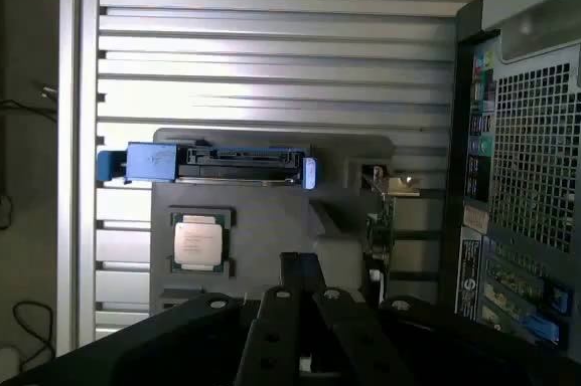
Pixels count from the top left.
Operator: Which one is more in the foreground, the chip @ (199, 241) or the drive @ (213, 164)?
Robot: The drive.
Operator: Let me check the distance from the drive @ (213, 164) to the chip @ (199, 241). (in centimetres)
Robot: About 16.0cm.
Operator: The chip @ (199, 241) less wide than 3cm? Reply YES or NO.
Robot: NO.
